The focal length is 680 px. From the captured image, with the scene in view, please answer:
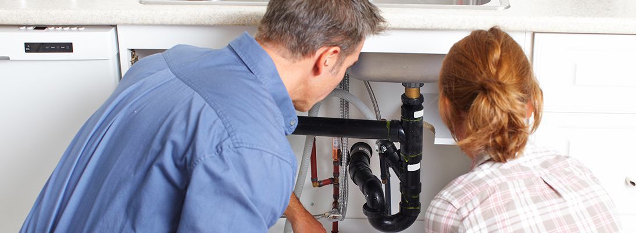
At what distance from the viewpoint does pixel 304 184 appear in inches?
85.2

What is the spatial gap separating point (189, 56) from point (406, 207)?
87cm

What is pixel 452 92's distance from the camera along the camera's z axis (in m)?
1.04

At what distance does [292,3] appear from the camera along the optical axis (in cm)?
110

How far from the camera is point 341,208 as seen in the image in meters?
1.92

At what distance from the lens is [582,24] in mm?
1512

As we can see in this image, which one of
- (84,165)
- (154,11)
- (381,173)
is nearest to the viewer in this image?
(84,165)

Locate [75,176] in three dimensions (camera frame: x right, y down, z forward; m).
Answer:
(-0.36, 0.09, 1.02)

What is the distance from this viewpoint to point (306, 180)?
2.15m

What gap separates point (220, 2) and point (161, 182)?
80 centimetres

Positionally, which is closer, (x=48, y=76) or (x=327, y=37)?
(x=327, y=37)

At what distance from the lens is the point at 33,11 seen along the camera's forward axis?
60.9 inches

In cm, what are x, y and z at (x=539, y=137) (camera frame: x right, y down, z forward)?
(54, 5, 165)

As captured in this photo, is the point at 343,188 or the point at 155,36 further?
the point at 343,188

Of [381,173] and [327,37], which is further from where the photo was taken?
[381,173]

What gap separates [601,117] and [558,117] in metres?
0.10

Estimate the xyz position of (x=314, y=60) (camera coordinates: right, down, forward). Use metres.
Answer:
(-0.01, -0.09, 1.12)

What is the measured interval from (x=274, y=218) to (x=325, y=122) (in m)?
0.62

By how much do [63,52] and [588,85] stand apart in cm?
121

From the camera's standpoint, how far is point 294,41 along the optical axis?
3.56 feet

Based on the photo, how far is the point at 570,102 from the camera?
1.60 metres

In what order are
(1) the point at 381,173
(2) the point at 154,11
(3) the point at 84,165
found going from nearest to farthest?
(3) the point at 84,165 → (2) the point at 154,11 → (1) the point at 381,173

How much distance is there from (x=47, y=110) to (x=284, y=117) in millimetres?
803
